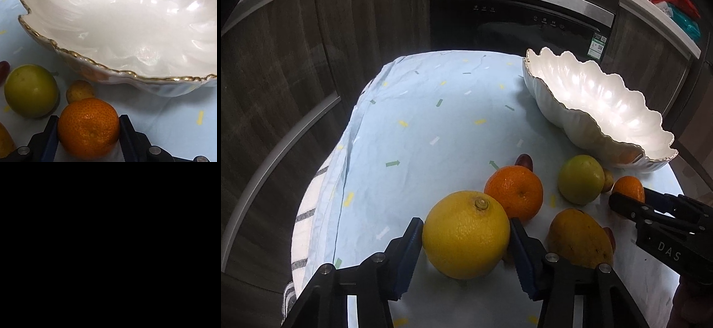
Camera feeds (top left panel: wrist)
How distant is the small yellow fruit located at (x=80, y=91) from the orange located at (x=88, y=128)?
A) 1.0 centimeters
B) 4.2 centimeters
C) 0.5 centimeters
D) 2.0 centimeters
B
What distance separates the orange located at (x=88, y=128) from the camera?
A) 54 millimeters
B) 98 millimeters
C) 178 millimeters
B
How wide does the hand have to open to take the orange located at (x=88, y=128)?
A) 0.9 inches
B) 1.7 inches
B
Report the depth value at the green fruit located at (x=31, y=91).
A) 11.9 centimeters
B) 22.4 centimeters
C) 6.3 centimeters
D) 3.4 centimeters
A
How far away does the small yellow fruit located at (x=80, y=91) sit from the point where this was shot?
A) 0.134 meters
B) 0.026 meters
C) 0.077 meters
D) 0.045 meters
A
